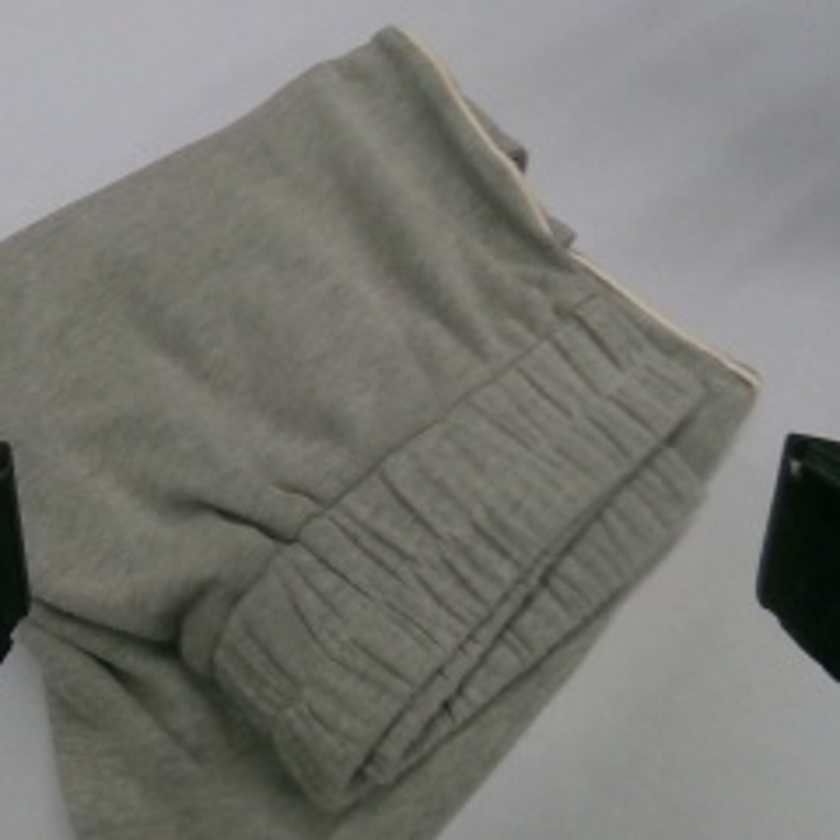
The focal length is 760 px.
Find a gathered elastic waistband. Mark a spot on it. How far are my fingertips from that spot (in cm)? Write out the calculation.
Where the fingertips would meet: at (377, 470), depth ≈ 11.4 cm
Gathered elastic waistband: at (446, 579), depth ≈ 17.5 cm
Ahead = object depth - fingertip depth = 17.5 - 11.4 = 6.1 cm
Right of the fingertips ≈ 2.1 cm
Down from the fingertips ≈ 2.9 cm
Total distance = √(ahead² + right² + down²) = √(6.1² + 2.1² + 2.9²) = 7.1 cm
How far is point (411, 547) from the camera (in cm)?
17.9
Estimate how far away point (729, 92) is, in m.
0.345
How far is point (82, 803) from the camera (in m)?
0.165
